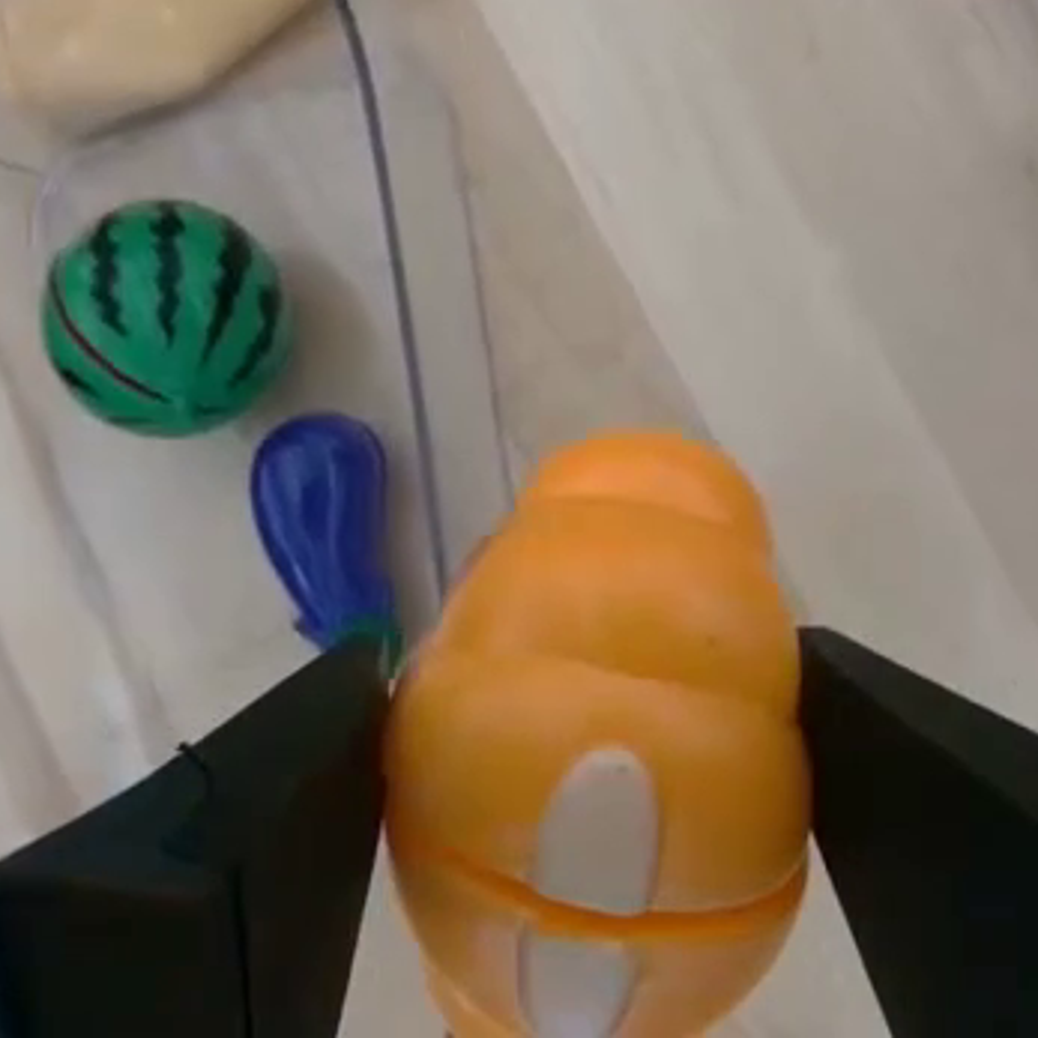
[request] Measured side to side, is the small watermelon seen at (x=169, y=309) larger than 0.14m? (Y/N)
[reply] N
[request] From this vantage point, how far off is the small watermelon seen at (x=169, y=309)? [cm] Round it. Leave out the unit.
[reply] 23
